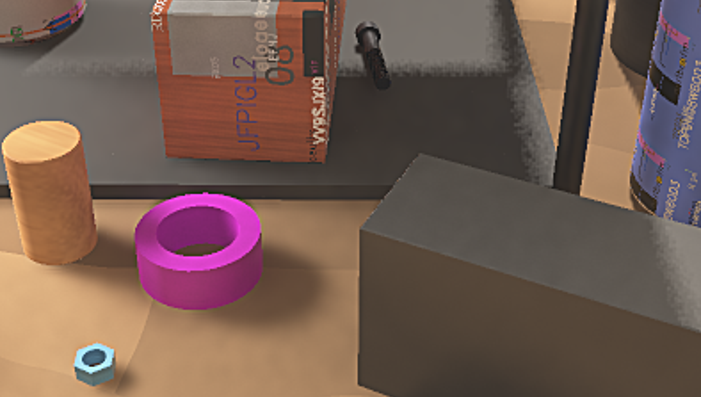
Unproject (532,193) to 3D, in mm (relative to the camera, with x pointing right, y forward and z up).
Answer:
(58, 346, 2)

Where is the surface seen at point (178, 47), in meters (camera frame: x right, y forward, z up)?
(-0.071, 0.436, 0.063)

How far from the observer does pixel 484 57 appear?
1.789 feet

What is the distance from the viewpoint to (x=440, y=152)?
475mm

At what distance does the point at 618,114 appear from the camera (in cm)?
51.6

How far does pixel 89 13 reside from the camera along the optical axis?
587 mm

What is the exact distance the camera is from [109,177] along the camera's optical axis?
45.8 centimetres

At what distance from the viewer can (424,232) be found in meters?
0.329

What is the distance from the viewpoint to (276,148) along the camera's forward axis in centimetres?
46.3

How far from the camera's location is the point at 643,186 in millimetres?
446

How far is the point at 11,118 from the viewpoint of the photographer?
496 mm
